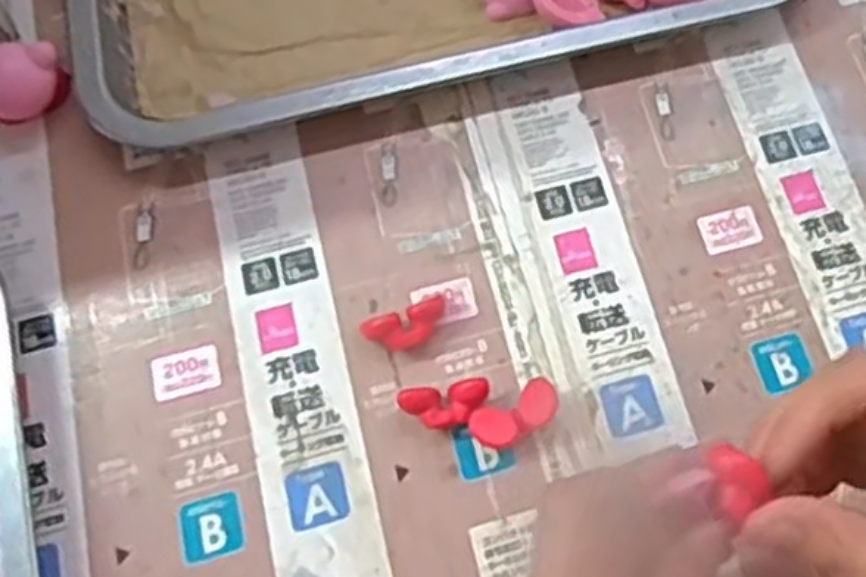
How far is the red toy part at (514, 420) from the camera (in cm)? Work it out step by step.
Edge pixels: (473, 439), (557, 393)
True span ≈ 3.4 cm
Apparent span = sqrt((557 - 473)^2 + (439 - 393)^2) = 96 px
Focal length ≈ 970 px
Distance = focal length * true span / apparent span = 970 * 3.4 / 96 = 34.4 cm
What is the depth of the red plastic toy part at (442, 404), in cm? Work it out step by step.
Edge pixels: (397, 405), (489, 390)
True span ≈ 3.3 cm
Apparent span = sqrt((489 - 397)^2 + (405 - 390)^2) = 93 px
Distance = focal length * true span / apparent span = 970 * 3.3 / 93 = 34.4 cm
